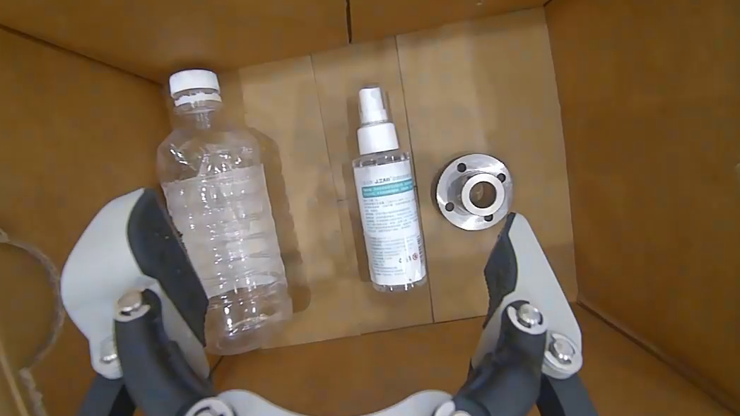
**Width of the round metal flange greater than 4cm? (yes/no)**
yes

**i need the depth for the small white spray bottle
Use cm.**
About 22cm.

